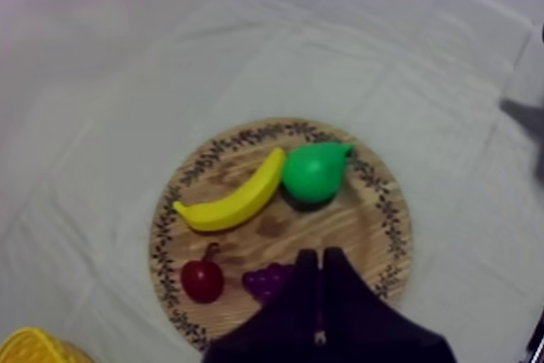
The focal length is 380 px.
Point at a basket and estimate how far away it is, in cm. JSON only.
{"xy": [24, 345], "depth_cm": 33.1}
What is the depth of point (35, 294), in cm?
45.0
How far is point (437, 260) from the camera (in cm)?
42.9
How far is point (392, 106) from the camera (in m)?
0.517
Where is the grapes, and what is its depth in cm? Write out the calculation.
Position in the image: (265, 281)
Opposite edges: (250, 293), (279, 264)
Span in the image = sqrt((279 - 250)**2 + (293 - 264)**2) = 41 px
Real span ~ 4.6 cm
Distance from the camera = focal length * real span / span in the image = 380 * 4.6 / 41 = 42.6 cm
